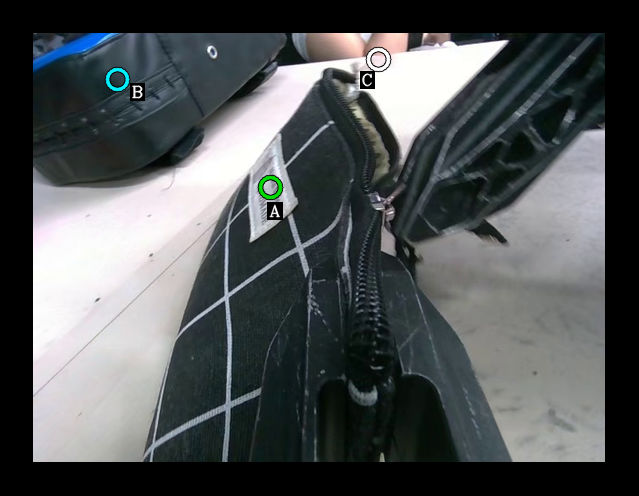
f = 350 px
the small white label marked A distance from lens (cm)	14.7
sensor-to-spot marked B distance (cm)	28.7
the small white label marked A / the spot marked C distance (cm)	56.3
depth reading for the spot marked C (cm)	60.7
